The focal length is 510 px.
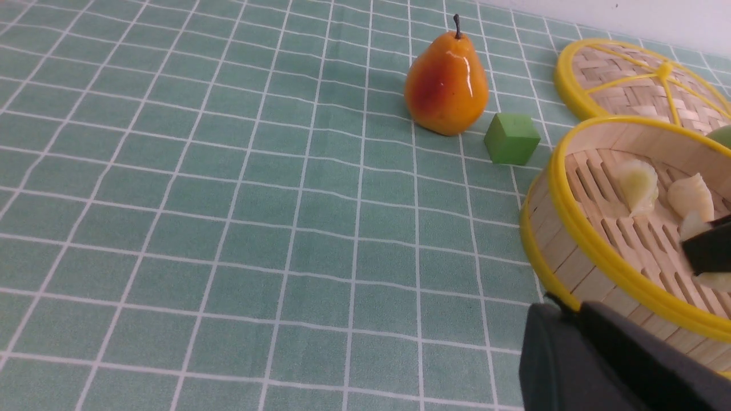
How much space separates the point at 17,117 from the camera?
40.8 cm

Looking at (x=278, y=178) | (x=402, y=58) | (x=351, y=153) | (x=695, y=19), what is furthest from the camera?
(x=695, y=19)

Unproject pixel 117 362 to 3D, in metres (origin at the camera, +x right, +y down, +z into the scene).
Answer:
(-0.144, 0.087, 0.297)

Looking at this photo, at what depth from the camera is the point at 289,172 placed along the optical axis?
42.5 cm

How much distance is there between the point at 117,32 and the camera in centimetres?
50.7

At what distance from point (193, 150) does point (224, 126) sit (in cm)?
3.9

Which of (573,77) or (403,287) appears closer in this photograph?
(403,287)

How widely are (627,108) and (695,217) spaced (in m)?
0.17

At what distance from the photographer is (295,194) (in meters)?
0.41

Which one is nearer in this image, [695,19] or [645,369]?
[645,369]

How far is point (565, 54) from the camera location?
2.024 ft

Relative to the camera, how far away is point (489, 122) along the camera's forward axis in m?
0.53

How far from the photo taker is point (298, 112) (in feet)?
1.57

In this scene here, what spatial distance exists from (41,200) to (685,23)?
2.674ft

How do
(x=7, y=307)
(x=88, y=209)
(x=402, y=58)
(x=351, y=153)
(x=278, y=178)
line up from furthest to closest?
(x=402, y=58)
(x=351, y=153)
(x=278, y=178)
(x=88, y=209)
(x=7, y=307)

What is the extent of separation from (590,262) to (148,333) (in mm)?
290

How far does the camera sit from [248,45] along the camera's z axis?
53.6cm

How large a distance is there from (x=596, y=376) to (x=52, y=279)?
0.33 meters

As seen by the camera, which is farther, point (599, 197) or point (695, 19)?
point (695, 19)

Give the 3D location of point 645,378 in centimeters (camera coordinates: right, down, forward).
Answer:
(4.7, 2.8, 8.8)

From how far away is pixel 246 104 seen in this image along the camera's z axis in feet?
1.55

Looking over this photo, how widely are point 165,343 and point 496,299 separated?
22.6 cm

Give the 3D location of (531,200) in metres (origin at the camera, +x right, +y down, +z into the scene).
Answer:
(0.135, -0.009, 0.425)
